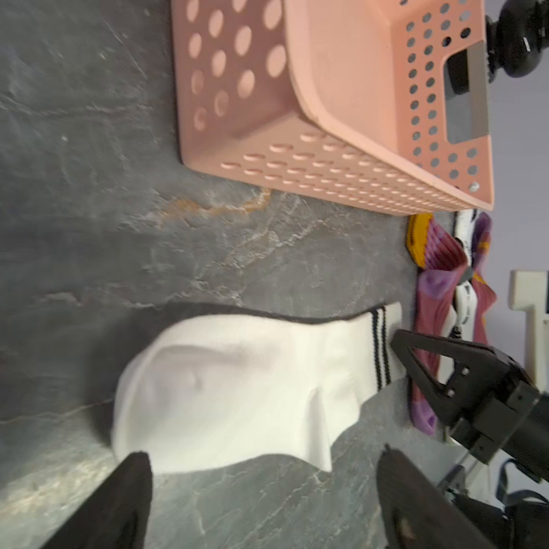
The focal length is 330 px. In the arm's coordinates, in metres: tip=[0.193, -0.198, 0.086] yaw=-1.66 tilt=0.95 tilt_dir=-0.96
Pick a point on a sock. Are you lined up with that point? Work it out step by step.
Sock: at (240, 388)
Spot straight below the gripper: (258, 470)
Offset right in the picture ≈ 0.053 m, after correcting for the viewing angle (in raw pixels, the point is left of the landing spot)
Offset up in the picture ≈ 0.006 m
Picture right, in the arm's axes = (cos(yaw), sin(yaw)) = (cos(-1.66), sin(-1.66)) = (-0.089, -0.996)
Picture up, in the arm's axes = (-sin(yaw), cos(yaw)) = (0.996, -0.089)
Move = offset right · picture right + offset up · picture up = 0.053 · (-0.089, -0.996) + 0.006 · (0.996, -0.089) = (0.001, -0.053) m
Goal = tip + move = (0.193, -0.198) + (0.001, -0.053) = (0.194, -0.251) m
Distance to move = √(0.001² + (-0.053)²) = 0.053 m
Lined up (within 0.02 m)? 0.053 ≥ 0.02, so no
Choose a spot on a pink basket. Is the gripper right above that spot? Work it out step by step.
Pink basket: at (310, 83)
Spot straight below the gripper: (258, 470)
Offset right in the picture ≈ 0.005 m
Offset up in the picture ≈ 0.107 m
Picture right, in the arm's axes = (cos(yaw), sin(yaw)) = (cos(-1.66), sin(-1.66)) = (-0.089, -0.996)
Picture up, in the arm's axes = (-sin(yaw), cos(yaw)) = (0.996, -0.089)
Move = offset right · picture right + offset up · picture up = 0.005 · (-0.089, -0.996) + 0.107 · (0.996, -0.089) = (0.106, -0.015) m
Goal = tip + move = (0.193, -0.198) + (0.106, -0.015) = (0.299, -0.213) m
Distance to move = √(0.106² + (-0.015)²) = 0.107 m
Lined up (within 0.02 m)? 0.107 ≥ 0.02, so no
